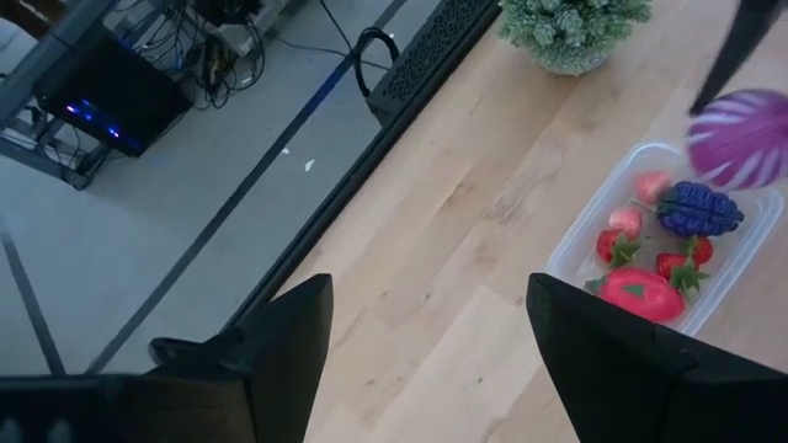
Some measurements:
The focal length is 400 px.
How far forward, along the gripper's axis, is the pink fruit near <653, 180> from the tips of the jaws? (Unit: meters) approximately 0.274 meters
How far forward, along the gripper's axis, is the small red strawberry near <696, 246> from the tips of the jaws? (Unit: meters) approximately 0.225 meters
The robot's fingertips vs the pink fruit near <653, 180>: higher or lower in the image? lower
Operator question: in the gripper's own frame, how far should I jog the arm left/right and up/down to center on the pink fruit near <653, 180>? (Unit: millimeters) right: 233 millimeters; down: 33 millimeters
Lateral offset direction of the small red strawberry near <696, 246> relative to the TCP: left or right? right
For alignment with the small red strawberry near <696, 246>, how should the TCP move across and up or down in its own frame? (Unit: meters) right: 0.253 meters; down: 0.082 meters
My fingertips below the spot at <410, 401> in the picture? no
